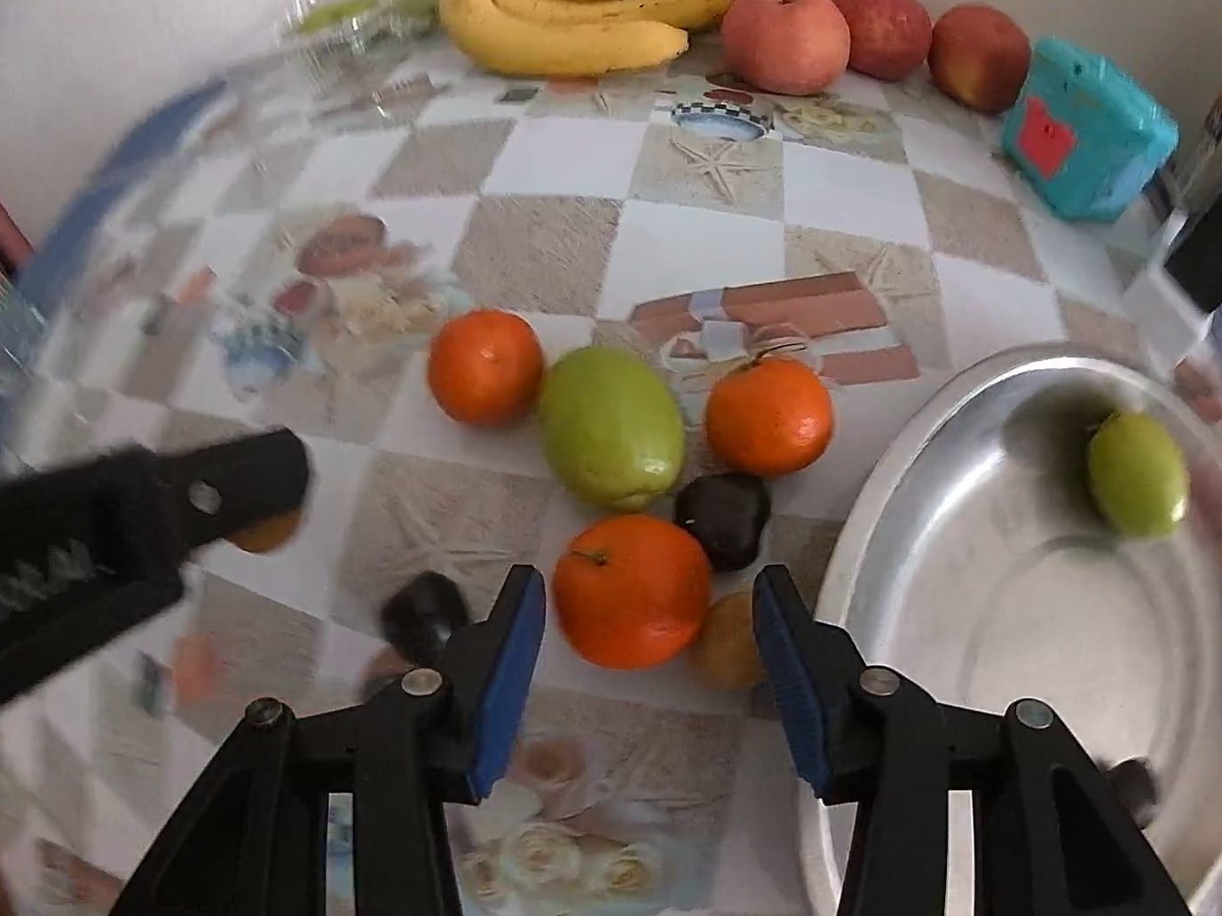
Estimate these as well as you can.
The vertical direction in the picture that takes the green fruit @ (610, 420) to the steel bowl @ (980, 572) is down.
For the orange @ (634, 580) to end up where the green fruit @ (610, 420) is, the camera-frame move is 0.7 centimetres to the left, 3.6 centimetres up and 1.9 centimetres forward.
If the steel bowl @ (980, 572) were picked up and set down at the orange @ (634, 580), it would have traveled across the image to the left.
